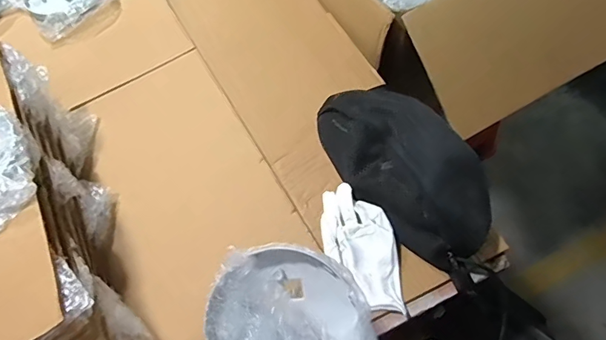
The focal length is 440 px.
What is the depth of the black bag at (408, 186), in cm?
55.2
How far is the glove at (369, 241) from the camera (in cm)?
53.1
